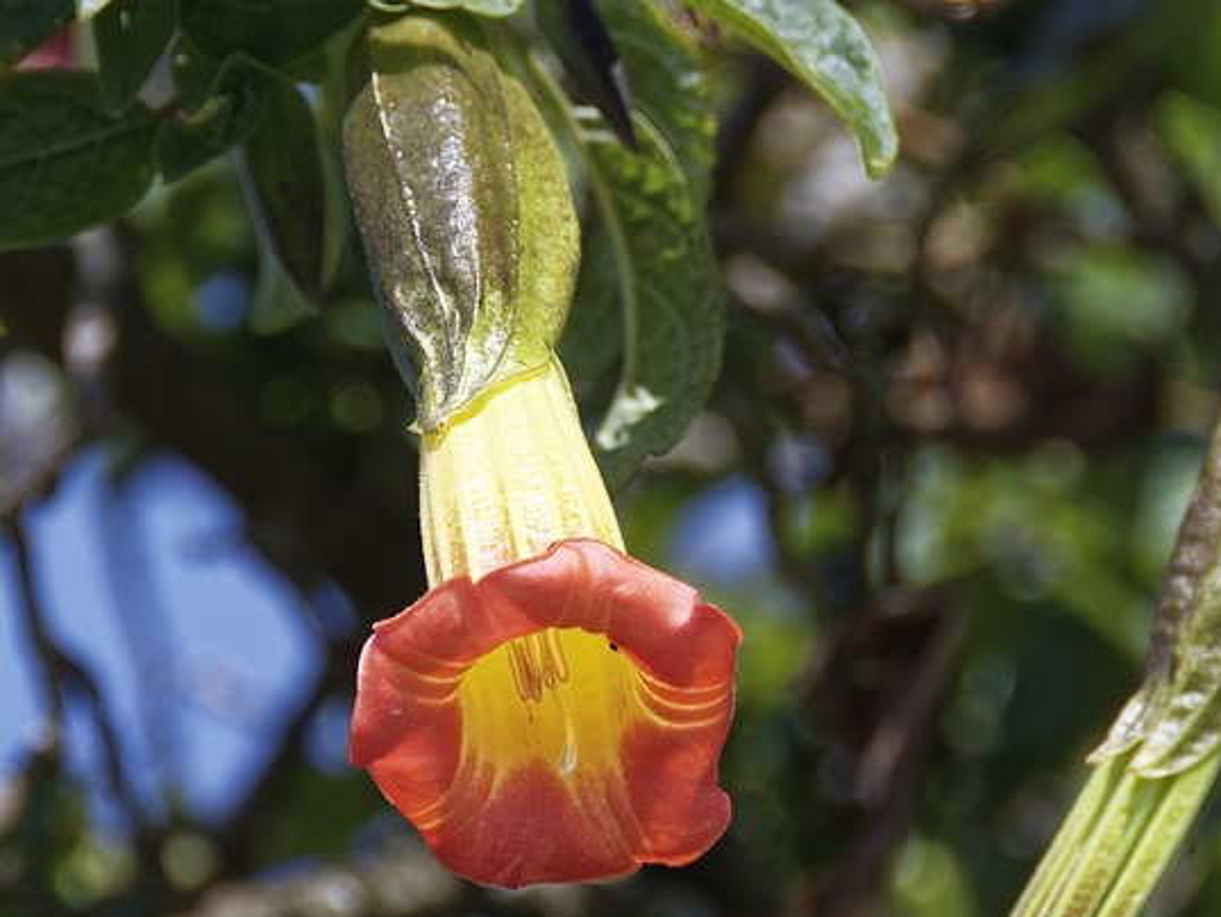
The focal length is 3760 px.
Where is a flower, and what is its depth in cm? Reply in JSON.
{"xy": [541, 663], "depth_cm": 66.2}
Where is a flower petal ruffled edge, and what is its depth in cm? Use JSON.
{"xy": [541, 802], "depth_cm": 64.8}
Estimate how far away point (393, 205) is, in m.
0.671
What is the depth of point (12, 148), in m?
0.707
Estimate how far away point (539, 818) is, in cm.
64.6
